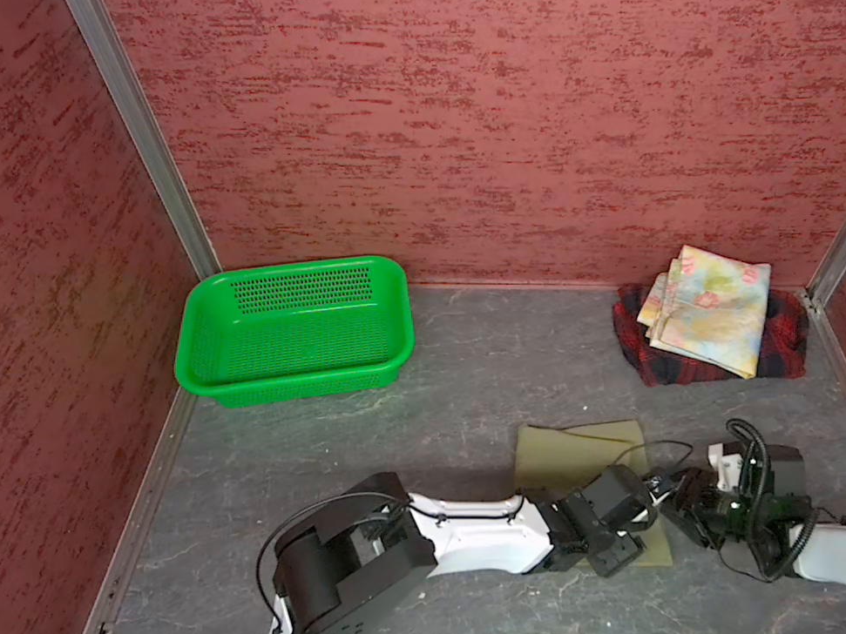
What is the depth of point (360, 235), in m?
1.17
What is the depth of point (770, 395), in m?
1.09
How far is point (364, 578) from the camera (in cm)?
48.4
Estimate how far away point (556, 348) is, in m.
1.15
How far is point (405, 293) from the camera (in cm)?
110.0
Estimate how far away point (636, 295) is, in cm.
116.0
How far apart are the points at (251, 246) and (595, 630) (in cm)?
89.6
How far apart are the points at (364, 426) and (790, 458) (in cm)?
63.4
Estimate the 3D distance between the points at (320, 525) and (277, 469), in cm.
51.1
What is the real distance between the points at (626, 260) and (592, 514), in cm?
65.1
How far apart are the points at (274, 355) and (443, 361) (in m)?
0.30
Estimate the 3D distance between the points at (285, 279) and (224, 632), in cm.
59.2
